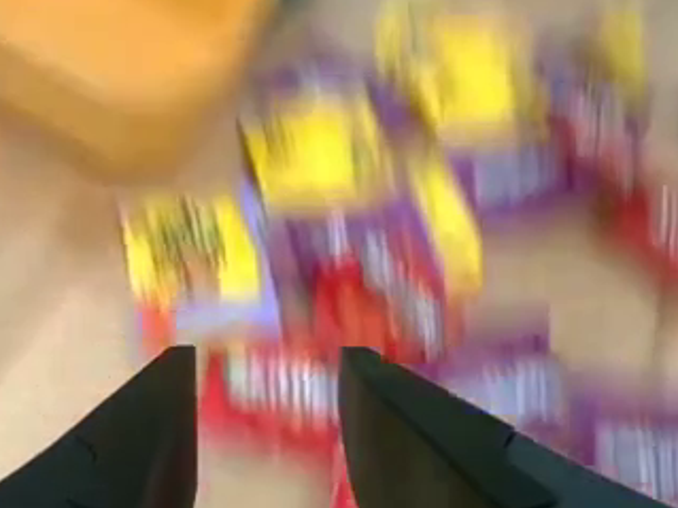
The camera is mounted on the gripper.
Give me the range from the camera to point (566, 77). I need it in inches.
19.4 in

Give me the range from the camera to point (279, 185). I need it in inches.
14.9 in

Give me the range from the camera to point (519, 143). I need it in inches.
17.4 in

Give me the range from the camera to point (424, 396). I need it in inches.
3.5 in

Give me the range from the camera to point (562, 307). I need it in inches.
16.0 in

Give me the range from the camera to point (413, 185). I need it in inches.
15.7 in

